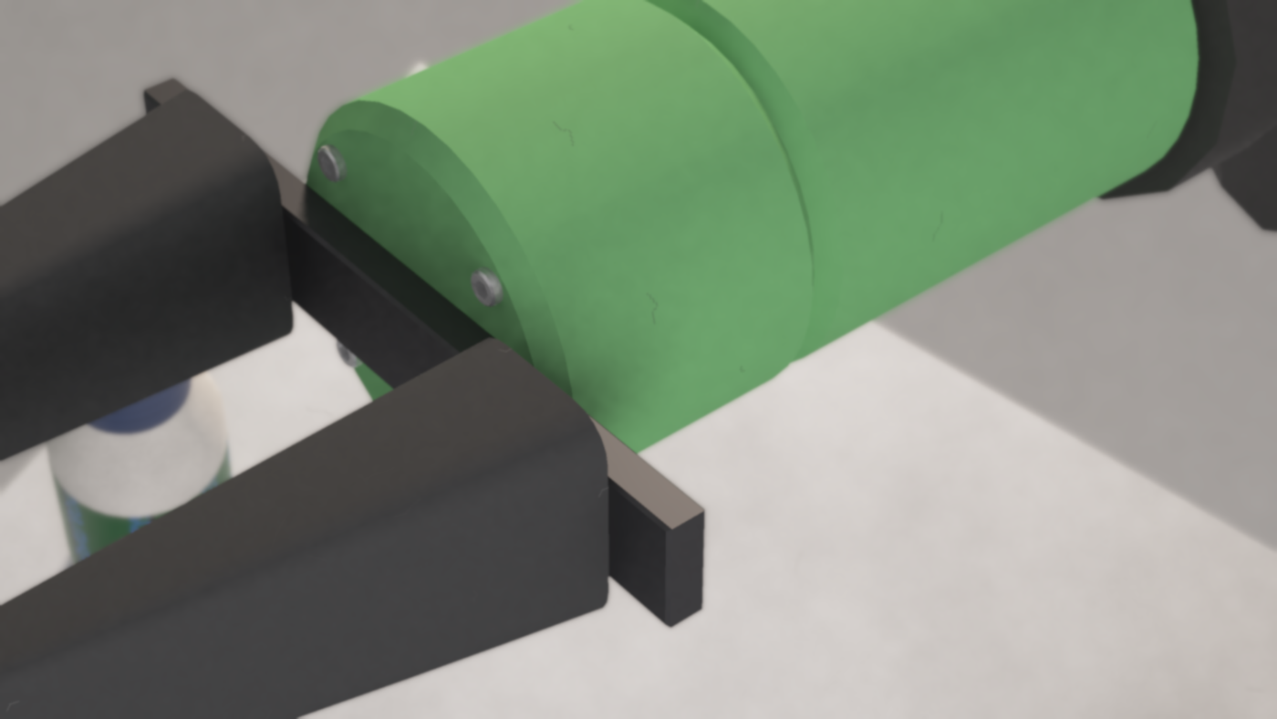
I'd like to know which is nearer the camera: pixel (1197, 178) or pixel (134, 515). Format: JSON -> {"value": "pixel (134, 515)"}
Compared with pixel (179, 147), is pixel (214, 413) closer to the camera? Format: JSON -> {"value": false}
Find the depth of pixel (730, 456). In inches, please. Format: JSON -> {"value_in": 27.8}
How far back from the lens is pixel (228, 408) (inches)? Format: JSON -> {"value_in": 27.7}
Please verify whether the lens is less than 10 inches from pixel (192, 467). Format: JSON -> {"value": false}
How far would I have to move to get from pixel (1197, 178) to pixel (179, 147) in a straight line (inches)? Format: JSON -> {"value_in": 66.8}
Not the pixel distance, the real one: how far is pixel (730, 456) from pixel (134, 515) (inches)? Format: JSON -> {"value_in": 6.8}
